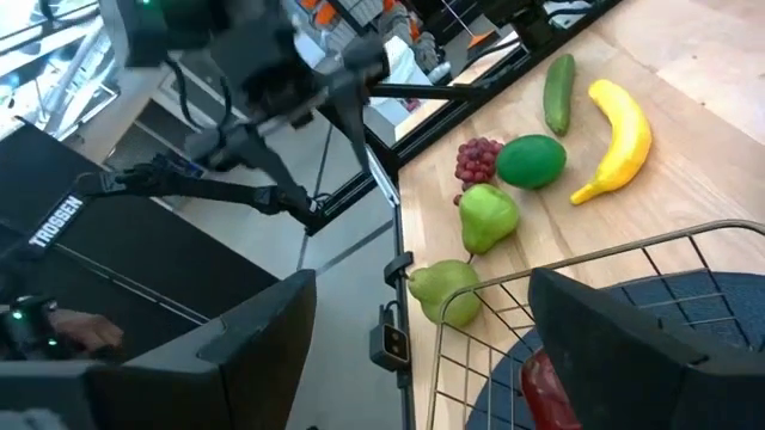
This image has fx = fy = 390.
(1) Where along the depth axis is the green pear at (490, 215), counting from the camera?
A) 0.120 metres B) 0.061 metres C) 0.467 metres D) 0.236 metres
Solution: C)
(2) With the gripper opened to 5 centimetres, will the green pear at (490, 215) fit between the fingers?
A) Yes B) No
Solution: B)
